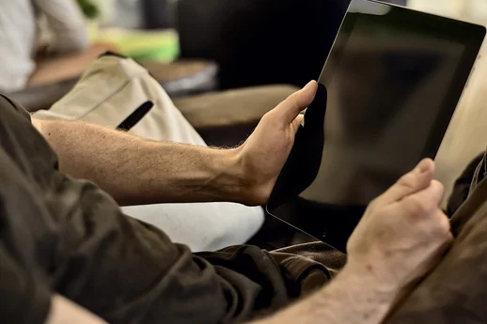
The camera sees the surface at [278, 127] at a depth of 41.8 inches.
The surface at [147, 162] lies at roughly 43.1 inches from the camera.
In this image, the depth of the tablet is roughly 39.5 inches.
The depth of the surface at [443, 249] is 35.5 inches.
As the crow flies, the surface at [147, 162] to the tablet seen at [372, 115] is 10.3 inches.
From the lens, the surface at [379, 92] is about 39.6 inches away.
